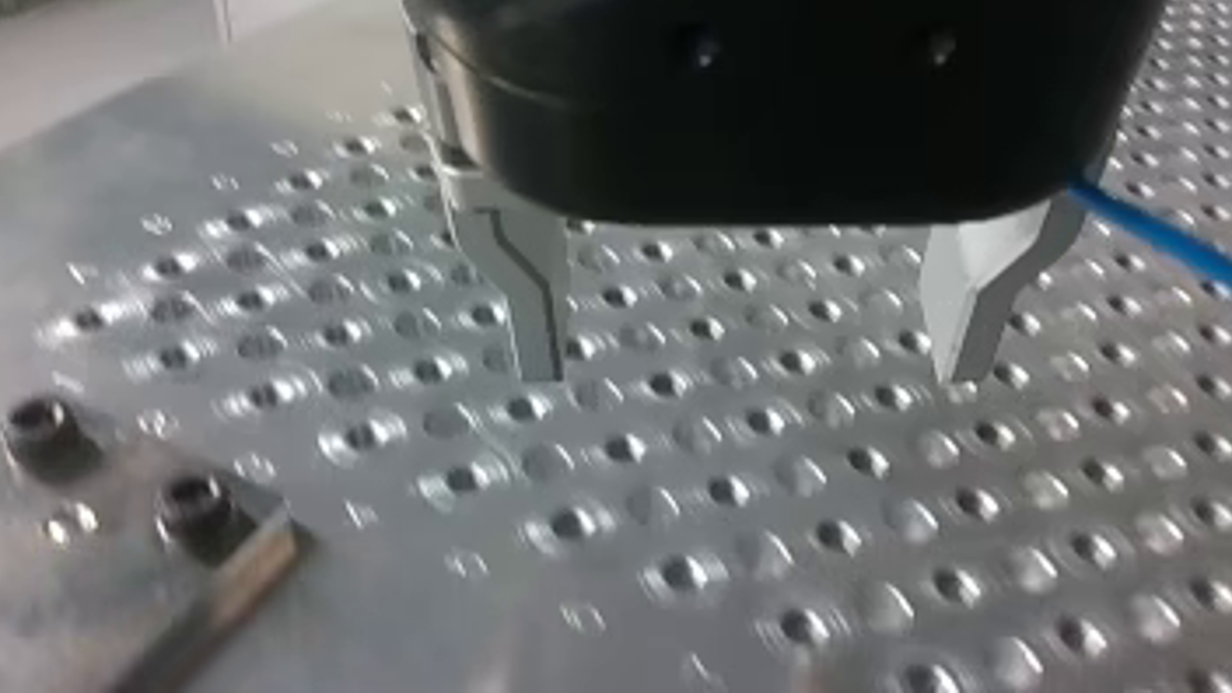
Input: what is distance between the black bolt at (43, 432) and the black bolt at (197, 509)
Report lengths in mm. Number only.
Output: 29
